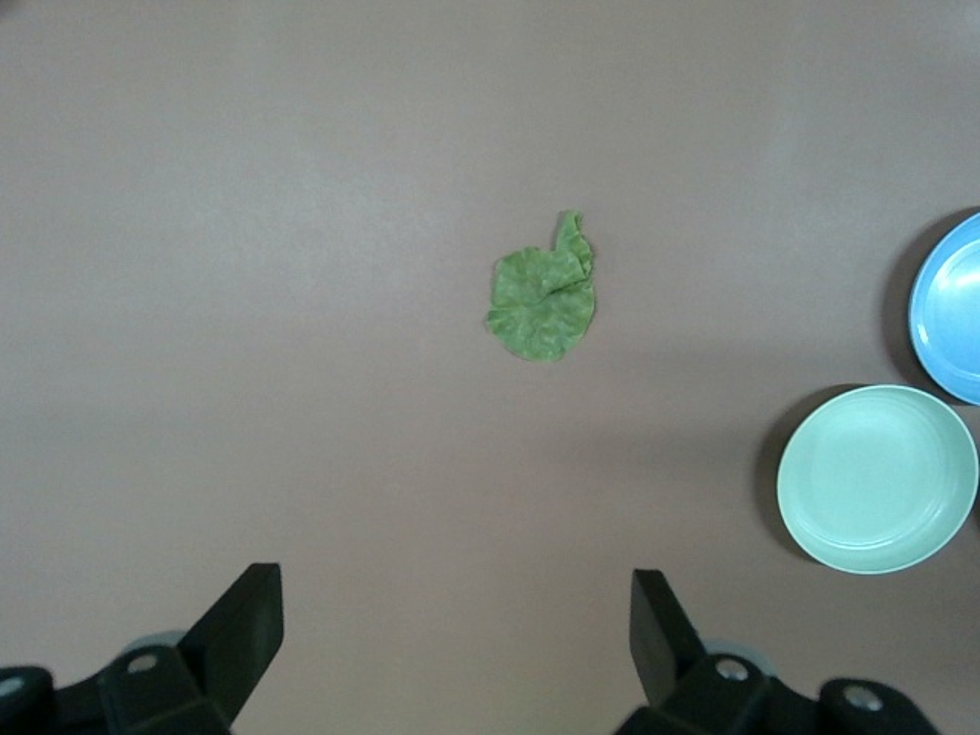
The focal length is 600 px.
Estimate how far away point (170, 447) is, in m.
0.639
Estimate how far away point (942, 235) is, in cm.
58.6
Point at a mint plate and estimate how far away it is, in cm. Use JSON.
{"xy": [876, 480], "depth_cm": 61.4}
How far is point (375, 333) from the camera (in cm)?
61.5
